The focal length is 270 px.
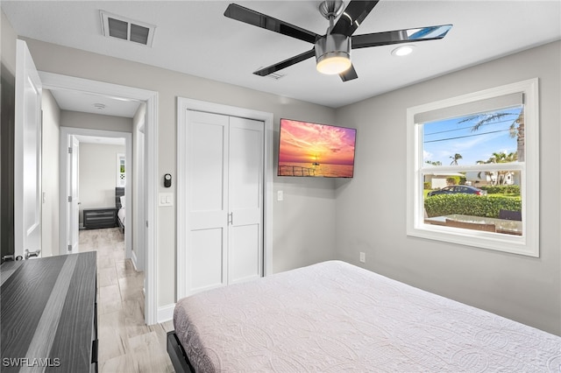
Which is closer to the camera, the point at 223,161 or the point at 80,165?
the point at 223,161

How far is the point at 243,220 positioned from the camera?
3240 millimetres

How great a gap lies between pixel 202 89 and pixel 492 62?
2.73 m

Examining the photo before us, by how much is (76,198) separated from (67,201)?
42.1 inches

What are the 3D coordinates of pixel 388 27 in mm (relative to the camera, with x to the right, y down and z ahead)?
(761, -1118, 1916)

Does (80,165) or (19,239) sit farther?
(80,165)

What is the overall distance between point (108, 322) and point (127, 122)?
324cm

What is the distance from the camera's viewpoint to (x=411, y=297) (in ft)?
5.72

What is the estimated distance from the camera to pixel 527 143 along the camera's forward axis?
2227mm

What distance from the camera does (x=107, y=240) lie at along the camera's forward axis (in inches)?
241

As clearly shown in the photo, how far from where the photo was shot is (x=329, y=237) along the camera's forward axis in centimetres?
396

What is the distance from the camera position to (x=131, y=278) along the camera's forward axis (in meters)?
3.81

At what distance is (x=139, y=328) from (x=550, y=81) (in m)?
4.03

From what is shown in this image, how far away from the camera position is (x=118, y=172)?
8070mm

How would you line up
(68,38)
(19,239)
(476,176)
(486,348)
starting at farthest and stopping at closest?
(476,176), (68,38), (19,239), (486,348)

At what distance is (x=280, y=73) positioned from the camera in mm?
2783

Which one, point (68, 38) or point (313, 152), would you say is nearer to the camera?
point (68, 38)

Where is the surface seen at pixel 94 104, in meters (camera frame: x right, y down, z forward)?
(-2.60, -1.14, 3.81)

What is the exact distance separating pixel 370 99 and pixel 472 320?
2.72 metres

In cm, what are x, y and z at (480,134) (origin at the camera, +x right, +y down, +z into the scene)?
(192, -50, 262)

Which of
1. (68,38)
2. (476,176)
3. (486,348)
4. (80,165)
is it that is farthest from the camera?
(80,165)

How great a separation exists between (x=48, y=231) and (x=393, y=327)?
12.8 feet

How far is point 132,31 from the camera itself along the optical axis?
2.01 m
